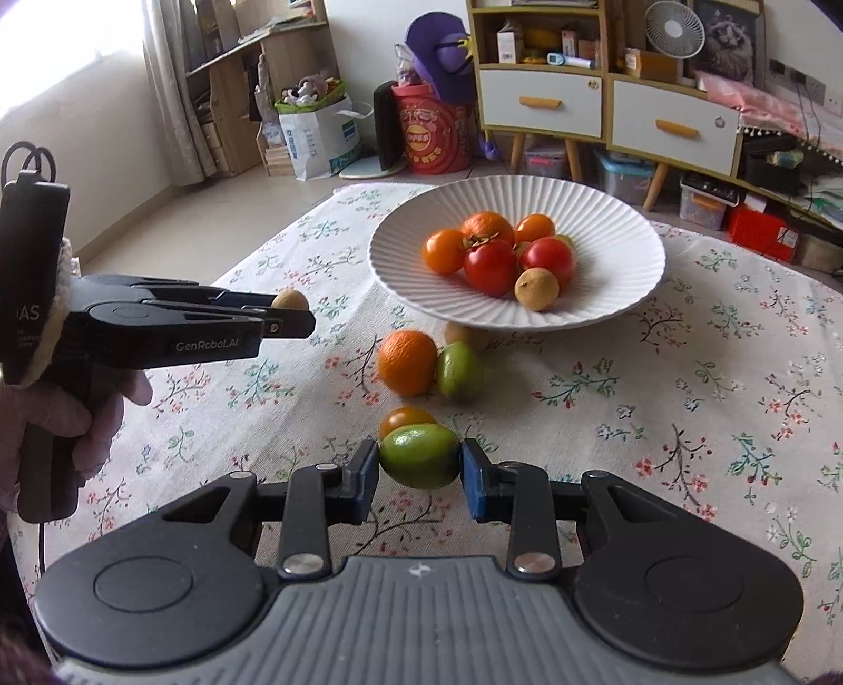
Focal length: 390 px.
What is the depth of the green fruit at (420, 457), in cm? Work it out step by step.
Real size ≈ 2.3 cm
Endpoints: (420, 423), (420, 489)
Size in pixels = 489 − 423 = 66 px
Depth = focal length × real size ÷ size in pixels = 390 × 2.3 ÷ 66 = 13.6 cm
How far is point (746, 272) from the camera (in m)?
0.252
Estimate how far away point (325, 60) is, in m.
1.354
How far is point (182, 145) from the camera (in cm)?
158.4
